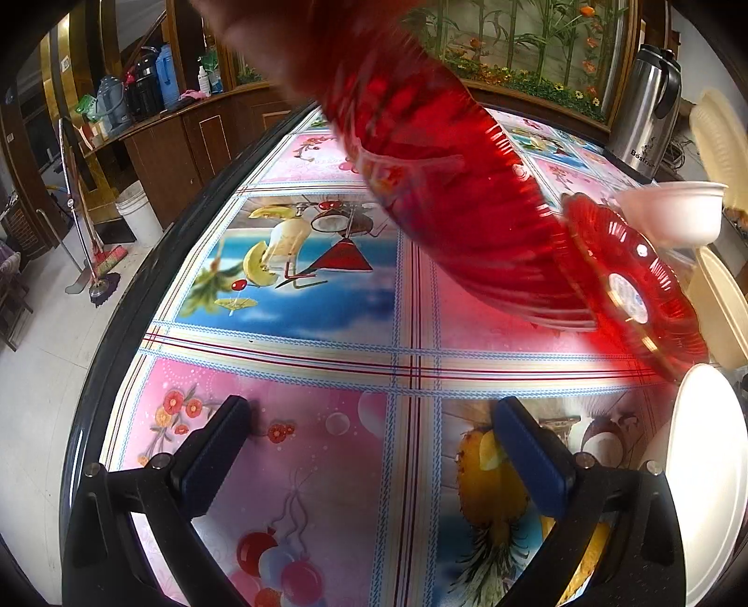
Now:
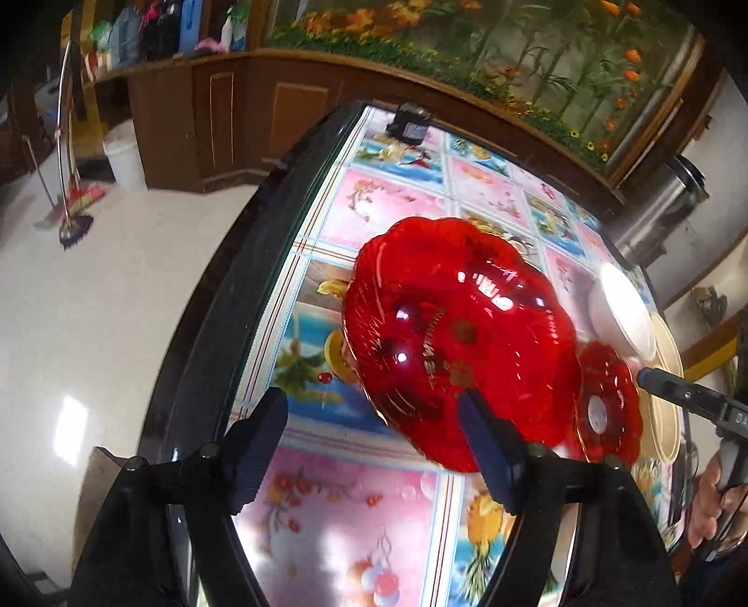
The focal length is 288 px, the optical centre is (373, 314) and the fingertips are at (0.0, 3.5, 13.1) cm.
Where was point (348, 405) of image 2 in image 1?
[261, 310]
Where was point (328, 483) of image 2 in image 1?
[223, 403]
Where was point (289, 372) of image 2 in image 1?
[204, 287]
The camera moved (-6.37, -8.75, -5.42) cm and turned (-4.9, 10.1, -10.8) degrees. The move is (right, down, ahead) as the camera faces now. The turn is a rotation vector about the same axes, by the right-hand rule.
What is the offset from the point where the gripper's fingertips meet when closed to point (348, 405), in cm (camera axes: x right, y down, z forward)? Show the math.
Same point in image 1: (261, 310)
Lens distortion: small
Corrected for the turn = (261, 310) rotated by (4.9, -10.1, 10.8) degrees = (202, 256)
Disparity in y = 256 - 405 = -149 px
Pixels from centre = 256 - 314 = -58 px
Depth = (focal length * move down - pixels from centre * move ahead) / disparity = (288 * (-8.75) - (-58) * (-5.42)) / (-149) = (-2520 - 314.36) / (-149) = -2834.36 / (-149) = 19.0 cm
Right of the camera: about -1.7 cm
Down from the camera: about 6.3 cm
Offset = (right, down, depth) - fingertips = (-1.7, 6.3, 19.0) - (0.0, 3.5, 13.1) = (-1.7, 2.8, 5.9) cm
Between the fingers? no
